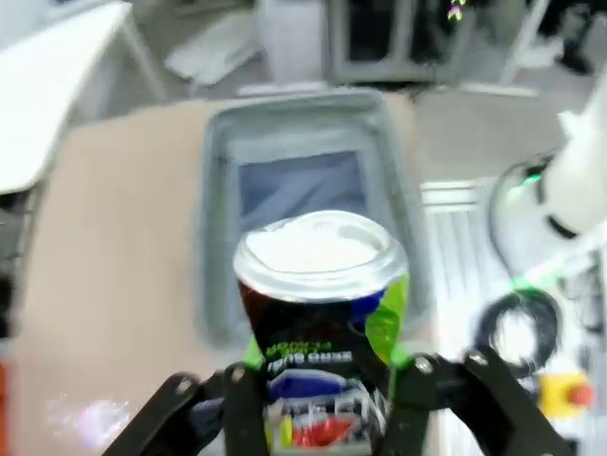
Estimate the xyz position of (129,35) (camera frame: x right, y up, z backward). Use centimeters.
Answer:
(-68.4, 76.3, -115.3)

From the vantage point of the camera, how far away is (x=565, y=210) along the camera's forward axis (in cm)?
36.4

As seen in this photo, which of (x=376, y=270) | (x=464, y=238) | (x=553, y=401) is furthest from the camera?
(x=464, y=238)

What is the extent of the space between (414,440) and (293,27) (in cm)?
153.0

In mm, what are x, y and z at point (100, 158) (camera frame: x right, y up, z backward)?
(-328, 113, -507)

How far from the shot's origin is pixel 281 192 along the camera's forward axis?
0.45m

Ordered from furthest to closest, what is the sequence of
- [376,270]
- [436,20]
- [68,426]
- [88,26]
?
[436,20], [88,26], [68,426], [376,270]

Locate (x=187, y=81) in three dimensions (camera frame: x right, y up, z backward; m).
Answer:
(-0.601, 0.758, -1.680)

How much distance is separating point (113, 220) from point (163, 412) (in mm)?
440

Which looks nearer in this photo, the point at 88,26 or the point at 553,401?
the point at 553,401

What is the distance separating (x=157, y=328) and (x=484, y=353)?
38.4 centimetres

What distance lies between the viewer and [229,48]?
1683mm

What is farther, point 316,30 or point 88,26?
point 316,30

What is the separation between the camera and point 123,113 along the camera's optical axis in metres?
1.65

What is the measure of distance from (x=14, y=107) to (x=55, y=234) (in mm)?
473

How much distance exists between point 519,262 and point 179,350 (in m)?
0.50

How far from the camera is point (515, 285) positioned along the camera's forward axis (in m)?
0.50

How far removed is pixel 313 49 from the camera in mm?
1430

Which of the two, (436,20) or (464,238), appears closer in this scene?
(464,238)

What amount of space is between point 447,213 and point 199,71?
1511mm

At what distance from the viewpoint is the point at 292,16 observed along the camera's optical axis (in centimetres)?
127.5

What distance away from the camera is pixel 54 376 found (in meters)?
0.37

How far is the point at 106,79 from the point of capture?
1.69 meters
